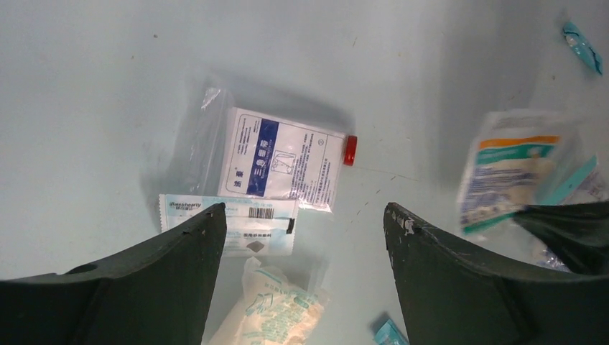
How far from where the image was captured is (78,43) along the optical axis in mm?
221

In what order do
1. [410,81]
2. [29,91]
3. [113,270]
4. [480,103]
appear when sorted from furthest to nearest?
[480,103] > [410,81] > [29,91] > [113,270]

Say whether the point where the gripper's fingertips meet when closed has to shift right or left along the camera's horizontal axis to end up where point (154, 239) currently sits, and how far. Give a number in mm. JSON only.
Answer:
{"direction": "left", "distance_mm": 48}

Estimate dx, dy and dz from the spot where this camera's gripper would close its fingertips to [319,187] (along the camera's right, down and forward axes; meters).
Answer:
(0.012, -0.007, 0.101)

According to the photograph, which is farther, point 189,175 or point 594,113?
point 594,113

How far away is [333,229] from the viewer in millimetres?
279

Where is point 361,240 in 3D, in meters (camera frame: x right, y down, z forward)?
(0.051, 0.062, 0.287)

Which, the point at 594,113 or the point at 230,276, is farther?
the point at 594,113

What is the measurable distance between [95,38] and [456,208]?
344 mm

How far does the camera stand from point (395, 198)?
0.292 metres

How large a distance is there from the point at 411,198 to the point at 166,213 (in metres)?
0.215

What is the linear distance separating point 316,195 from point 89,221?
17.4 cm

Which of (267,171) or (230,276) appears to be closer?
(267,171)

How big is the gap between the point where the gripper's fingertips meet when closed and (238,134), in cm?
10.3

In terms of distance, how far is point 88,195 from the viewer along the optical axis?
0.755ft

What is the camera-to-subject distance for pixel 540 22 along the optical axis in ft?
1.038

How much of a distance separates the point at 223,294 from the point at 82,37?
0.224 meters

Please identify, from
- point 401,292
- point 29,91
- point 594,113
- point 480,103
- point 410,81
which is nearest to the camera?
point 401,292

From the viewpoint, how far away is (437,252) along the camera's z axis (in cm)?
9.0

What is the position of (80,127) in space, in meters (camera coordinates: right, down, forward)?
(-0.167, -0.033, 0.225)

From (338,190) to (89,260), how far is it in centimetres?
20.6

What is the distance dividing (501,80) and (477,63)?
0.034m

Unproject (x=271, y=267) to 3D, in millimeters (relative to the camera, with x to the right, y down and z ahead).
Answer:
(-29, 80, 260)

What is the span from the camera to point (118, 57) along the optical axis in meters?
0.228

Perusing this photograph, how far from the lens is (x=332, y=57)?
10.50 inches

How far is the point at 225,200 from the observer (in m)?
0.232

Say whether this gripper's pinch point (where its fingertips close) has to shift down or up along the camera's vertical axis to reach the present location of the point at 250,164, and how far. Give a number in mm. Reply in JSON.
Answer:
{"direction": "up", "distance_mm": 26}
